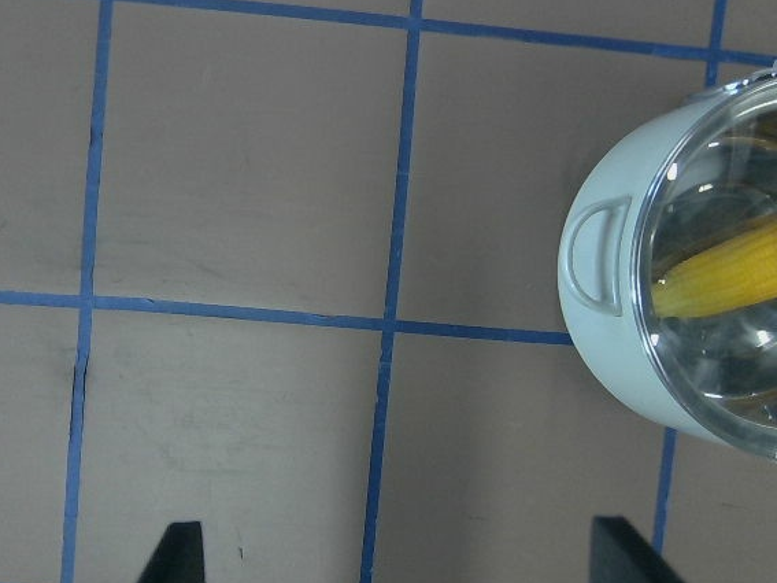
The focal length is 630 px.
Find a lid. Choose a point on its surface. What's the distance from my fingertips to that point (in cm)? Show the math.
Where the fingertips would meet: at (391, 533), depth ≈ 16.0 cm
Lid: at (705, 233), depth ≈ 47.1 cm
Ahead = object depth - fingertip depth = 47.1 - 16.0 = 31.1 cm
Right of the fingertips ≈ 25.6 cm
Down from the fingertips ≈ -10.9 cm
Distance = sqrt(ahead^2 + right^2 + down^2) = sqrt(31.1^2 + 25.6^2 + (-10.9)^2) = 41.7 cm
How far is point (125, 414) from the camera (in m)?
0.503
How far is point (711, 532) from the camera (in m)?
0.525
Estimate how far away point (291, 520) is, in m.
0.512
